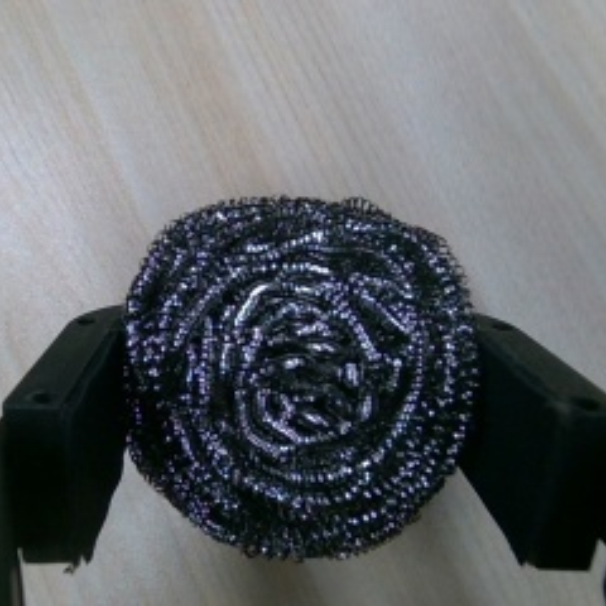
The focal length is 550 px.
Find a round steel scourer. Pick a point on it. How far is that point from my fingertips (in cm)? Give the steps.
Where the fingertips would meet: at (274, 334), depth ≈ 11.2 cm
Round steel scourer: at (301, 367), depth ≈ 6.9 cm
Forward = object depth − fingertip depth = 6.9 − 11.2 = -4.3 cm
Right of the fingertips ≈ 0.0 cm
Down from the fingertips ≈ 0.2 cm
Distance = √(forward² + right² + down²) = √((-4.3)² + 0.0² + 0.2²) = 4.3 cm
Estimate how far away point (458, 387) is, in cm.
7.1
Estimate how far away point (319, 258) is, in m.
0.069
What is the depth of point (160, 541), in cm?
12.1
